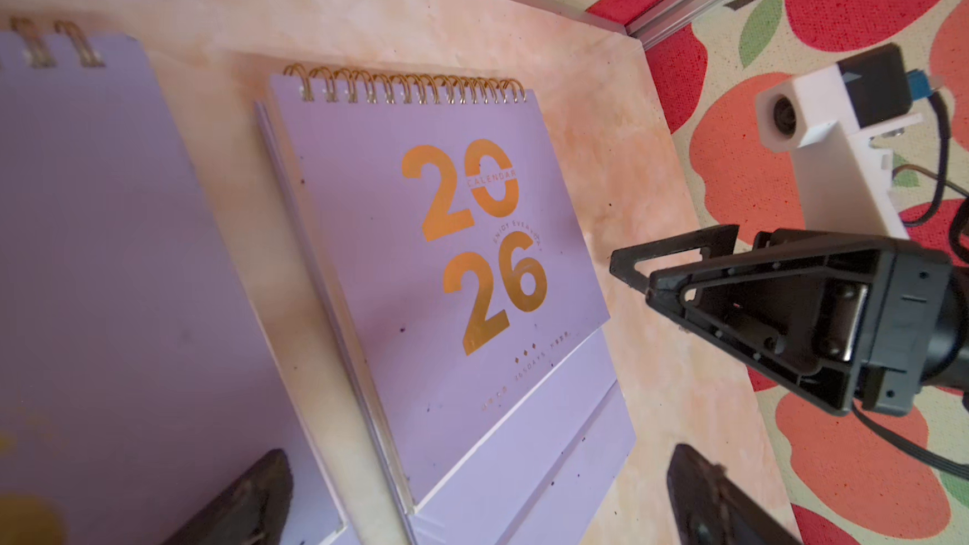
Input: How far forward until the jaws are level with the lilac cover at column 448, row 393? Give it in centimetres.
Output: Close to 3.7 cm.
